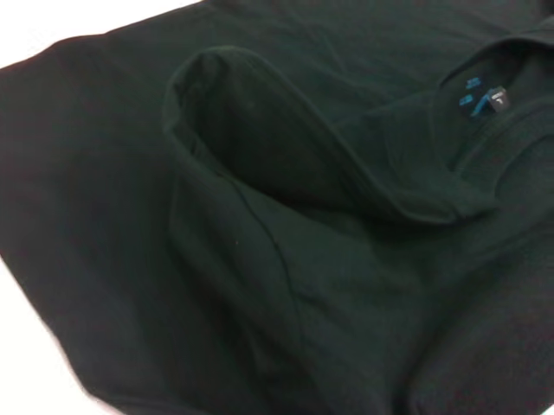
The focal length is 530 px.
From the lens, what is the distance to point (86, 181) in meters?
0.32

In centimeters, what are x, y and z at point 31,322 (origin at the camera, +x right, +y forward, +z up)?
(-11.2, 24.9, -5.2)

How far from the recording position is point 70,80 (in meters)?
0.39

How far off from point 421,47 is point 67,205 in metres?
0.30

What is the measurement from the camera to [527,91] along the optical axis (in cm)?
40.4

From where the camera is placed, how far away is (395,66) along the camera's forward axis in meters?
0.41

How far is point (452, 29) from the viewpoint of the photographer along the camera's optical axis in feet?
1.48

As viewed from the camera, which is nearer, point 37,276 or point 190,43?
point 37,276

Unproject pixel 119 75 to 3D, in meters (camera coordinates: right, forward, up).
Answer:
(-0.113, 0.393, 0.100)

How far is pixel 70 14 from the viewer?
1.488 feet

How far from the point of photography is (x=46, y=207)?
30.7 cm

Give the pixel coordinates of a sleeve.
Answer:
[260,165]

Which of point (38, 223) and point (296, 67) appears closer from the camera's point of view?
point (38, 223)

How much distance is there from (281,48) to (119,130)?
0.503 ft

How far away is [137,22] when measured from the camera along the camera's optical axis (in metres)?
0.45

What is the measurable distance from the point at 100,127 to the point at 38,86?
7.1cm

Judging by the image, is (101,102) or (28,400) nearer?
(28,400)

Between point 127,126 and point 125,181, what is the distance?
0.05m
